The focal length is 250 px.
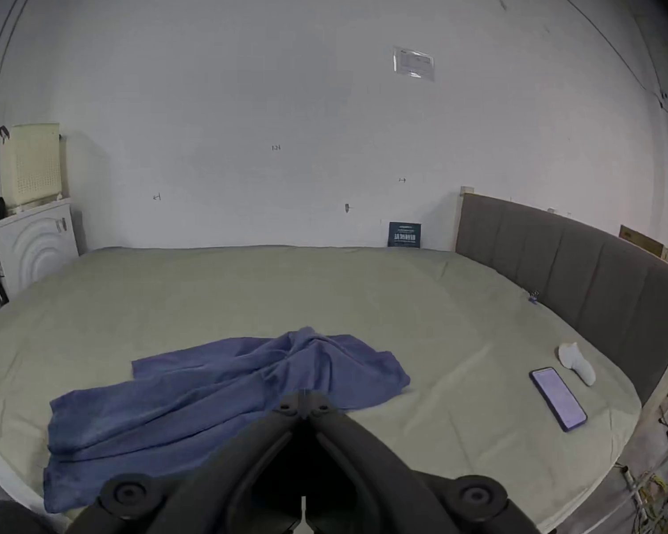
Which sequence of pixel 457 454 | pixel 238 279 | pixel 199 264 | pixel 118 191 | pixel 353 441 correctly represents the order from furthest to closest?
pixel 118 191
pixel 199 264
pixel 238 279
pixel 457 454
pixel 353 441

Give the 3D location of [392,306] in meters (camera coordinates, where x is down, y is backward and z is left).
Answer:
(0.100, -0.641, -0.154)

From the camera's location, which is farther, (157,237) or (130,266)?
(157,237)

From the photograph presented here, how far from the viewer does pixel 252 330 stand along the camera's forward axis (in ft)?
1.649

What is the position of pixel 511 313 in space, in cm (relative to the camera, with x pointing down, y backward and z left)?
(12.1, -59.0, -50.0)

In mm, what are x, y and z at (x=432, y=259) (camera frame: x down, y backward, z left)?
(-37, -1043, -425)

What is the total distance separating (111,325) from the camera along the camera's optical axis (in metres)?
0.437

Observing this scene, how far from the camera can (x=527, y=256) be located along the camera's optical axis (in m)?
0.708

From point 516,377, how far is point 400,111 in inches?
45.87

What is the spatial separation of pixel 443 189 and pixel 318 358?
1.173 m

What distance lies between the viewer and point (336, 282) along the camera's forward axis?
774 millimetres

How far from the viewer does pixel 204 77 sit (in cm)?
88.3

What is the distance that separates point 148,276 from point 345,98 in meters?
1.118

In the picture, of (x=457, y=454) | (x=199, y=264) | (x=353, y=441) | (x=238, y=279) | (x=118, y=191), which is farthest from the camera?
(x=118, y=191)

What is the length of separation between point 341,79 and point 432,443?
4.331 ft

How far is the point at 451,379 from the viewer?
0.397m

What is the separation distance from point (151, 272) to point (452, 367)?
97.8 centimetres

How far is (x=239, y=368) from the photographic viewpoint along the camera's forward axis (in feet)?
1.112

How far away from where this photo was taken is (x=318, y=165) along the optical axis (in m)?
1.108

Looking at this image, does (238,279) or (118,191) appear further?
(118,191)

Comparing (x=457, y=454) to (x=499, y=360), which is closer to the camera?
(x=457, y=454)

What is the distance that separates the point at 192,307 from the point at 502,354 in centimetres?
74.0

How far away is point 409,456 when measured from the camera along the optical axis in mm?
264
